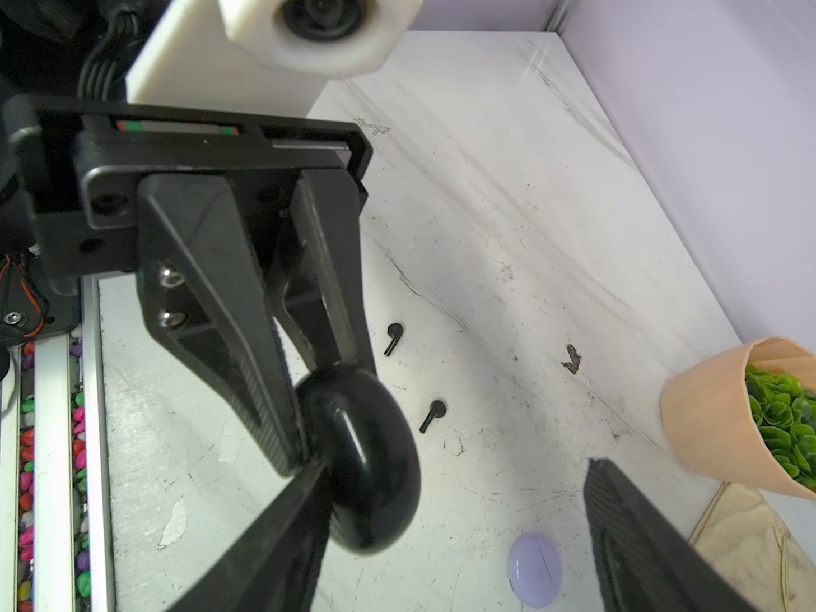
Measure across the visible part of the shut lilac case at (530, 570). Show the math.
Real size ≈ 4.9 cm
Opposite edges: (507, 574), (562, 566)
Size in the image = √((562 - 507)² + (574 - 566)²) = 56 px
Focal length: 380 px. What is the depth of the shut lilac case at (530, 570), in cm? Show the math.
Distance from the camera = focal length × real size / size in the image = 380 × 4.9 / 56 = 33.3 cm
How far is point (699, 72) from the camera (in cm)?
54.5
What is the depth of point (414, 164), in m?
0.49
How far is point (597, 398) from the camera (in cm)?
43.3
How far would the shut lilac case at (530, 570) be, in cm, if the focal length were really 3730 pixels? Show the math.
Distance from the camera = focal length × real size / size in the image = 3730 × 4.9 / 56 = 326.4 cm
